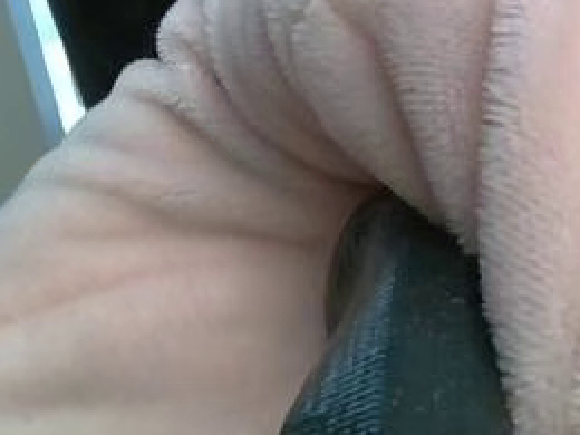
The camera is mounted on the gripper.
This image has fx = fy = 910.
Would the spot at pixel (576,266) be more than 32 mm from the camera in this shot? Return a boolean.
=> True
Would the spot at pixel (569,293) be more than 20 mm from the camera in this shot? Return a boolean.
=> True
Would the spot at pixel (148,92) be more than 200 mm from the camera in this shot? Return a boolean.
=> False
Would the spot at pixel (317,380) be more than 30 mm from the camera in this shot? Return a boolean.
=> True
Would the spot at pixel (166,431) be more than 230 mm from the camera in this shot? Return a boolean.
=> False
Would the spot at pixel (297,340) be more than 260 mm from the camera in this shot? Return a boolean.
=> False
